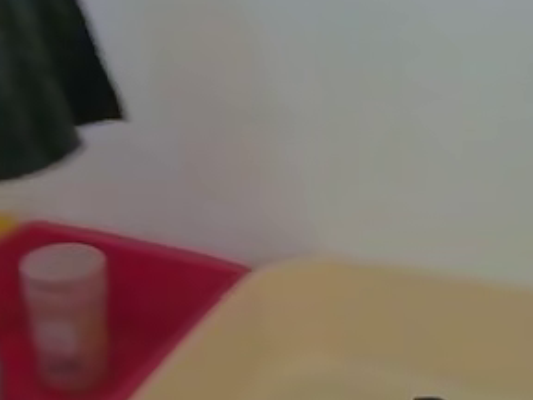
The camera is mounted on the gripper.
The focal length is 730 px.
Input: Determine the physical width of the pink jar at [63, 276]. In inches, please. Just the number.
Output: 1.8
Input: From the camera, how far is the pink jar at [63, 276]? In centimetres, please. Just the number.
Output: 42.0
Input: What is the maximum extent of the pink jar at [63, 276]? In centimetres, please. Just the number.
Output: 9.0
